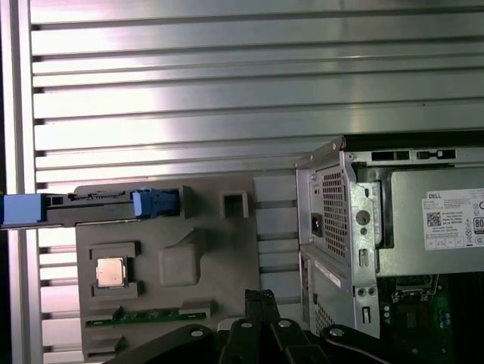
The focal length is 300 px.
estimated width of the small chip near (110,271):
0.034 m.
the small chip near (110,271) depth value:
0.344 m.
